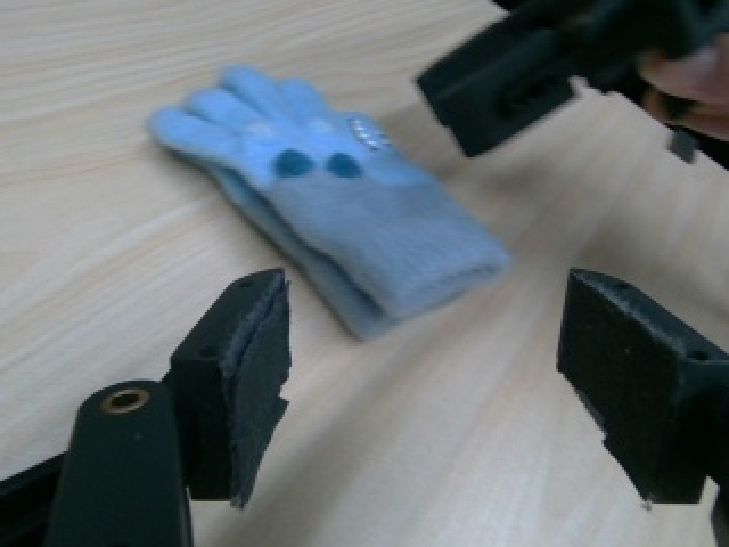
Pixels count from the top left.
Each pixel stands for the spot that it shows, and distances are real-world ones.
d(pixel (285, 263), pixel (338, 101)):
11.0 cm
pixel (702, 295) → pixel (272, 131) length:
23.7 cm
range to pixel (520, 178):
26.4 cm
